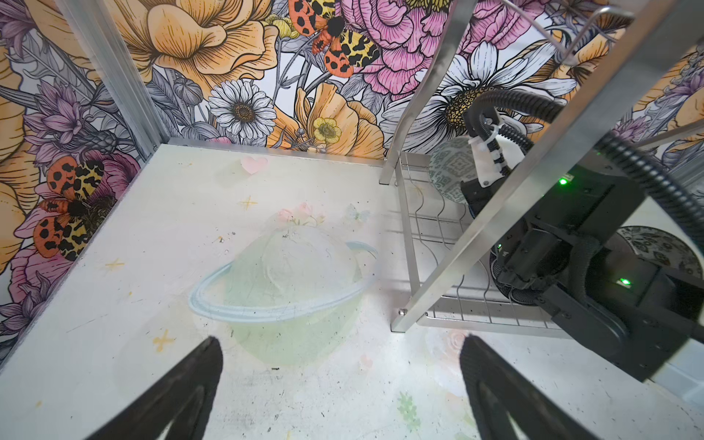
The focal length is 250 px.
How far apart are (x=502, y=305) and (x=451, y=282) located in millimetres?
222

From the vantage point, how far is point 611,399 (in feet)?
1.050

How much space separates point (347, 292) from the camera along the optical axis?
363 mm

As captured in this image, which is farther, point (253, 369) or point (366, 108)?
point (366, 108)

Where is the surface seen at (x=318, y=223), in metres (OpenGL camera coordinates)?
(-0.044, -0.018, -0.429)

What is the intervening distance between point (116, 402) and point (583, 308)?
1.474 ft

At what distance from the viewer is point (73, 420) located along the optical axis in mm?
251

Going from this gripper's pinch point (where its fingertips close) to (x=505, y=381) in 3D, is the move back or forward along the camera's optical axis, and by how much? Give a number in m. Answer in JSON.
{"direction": "back", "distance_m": 0.020}

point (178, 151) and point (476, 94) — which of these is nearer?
point (476, 94)

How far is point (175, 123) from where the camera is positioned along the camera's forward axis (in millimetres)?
519

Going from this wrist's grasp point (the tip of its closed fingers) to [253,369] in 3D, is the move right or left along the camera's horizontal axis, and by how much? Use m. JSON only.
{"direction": "left", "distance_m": 0.106}

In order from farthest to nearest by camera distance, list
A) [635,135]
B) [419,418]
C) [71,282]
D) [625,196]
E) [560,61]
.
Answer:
[635,135]
[560,61]
[71,282]
[419,418]
[625,196]

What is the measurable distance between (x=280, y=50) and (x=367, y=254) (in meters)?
0.349

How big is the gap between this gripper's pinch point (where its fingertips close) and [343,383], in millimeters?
247

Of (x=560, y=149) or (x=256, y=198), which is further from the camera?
(x=256, y=198)

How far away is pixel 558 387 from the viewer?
1.052 feet

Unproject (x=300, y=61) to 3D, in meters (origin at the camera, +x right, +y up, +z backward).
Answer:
(-0.073, 0.241, -0.424)

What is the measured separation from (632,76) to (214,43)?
49.7 centimetres

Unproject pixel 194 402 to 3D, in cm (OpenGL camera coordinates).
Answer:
(-4.7, -5.6, -7.8)

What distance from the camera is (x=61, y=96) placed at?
349mm

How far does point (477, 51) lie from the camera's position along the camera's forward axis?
1.327 feet

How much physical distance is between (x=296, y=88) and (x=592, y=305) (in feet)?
1.567

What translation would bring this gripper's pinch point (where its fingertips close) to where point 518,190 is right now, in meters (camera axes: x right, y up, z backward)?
(0.101, 0.062, -0.046)

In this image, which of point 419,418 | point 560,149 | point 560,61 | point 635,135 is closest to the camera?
point 560,149

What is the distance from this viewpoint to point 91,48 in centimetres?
38.2

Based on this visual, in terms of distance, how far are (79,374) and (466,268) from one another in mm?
419

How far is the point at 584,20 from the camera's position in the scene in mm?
372
